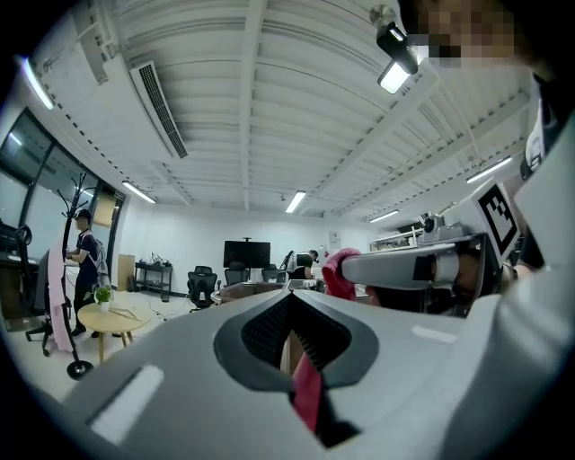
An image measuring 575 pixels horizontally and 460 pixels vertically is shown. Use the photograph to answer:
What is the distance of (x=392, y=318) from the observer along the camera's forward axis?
5.2cm

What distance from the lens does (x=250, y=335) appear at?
5.8 cm

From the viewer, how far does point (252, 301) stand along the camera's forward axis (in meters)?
0.08

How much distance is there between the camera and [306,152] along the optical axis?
7.564 feet

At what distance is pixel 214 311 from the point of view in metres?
0.06

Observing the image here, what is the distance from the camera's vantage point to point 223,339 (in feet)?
0.15

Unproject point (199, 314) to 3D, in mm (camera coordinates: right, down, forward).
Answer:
(-52, 54, 59)

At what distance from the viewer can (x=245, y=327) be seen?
0.06 meters

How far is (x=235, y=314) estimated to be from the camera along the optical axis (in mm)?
64

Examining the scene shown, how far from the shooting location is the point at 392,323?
0.05m
